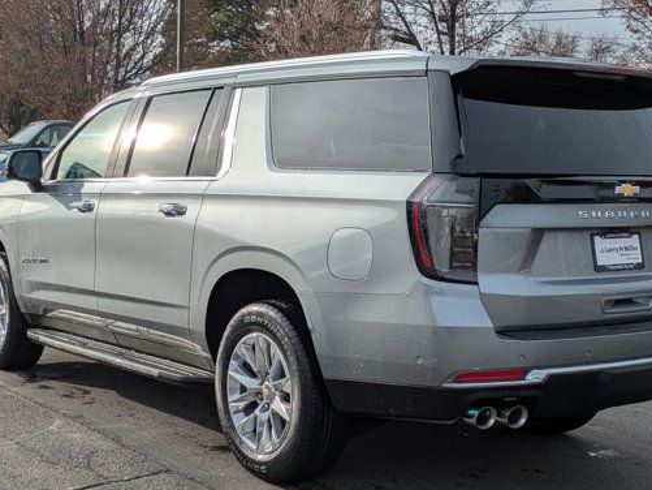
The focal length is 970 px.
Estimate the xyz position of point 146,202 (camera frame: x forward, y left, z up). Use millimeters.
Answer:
(5308, 977, 230)

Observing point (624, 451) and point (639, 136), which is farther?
point (624, 451)

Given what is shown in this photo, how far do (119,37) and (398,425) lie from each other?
2935 cm

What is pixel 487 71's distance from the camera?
401cm

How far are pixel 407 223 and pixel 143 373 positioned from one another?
1.99m

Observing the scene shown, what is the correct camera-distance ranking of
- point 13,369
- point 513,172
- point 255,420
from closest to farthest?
point 513,172, point 255,420, point 13,369

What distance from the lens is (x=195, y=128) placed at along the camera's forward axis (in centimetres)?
524

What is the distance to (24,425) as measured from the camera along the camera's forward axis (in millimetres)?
5327

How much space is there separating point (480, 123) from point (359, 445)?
2042mm

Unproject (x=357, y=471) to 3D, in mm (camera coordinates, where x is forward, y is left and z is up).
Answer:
(4728, -153, -1106)

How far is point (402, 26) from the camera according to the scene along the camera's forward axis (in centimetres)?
1996

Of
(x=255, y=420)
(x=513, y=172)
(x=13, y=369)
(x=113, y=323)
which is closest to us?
(x=513, y=172)

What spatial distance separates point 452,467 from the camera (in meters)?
4.81

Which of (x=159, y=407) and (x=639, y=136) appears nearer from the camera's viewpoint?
(x=639, y=136)

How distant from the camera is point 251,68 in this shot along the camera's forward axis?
16.4ft

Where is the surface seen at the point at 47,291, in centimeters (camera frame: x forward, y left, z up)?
(616, 176, -29)

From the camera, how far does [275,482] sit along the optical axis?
4.45 m

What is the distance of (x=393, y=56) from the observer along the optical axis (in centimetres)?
421

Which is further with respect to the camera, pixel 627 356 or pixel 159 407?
pixel 159 407

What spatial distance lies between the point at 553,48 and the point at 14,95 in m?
21.7

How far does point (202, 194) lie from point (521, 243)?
1798mm

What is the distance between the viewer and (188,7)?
35275 millimetres

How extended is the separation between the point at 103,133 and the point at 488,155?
2924 mm
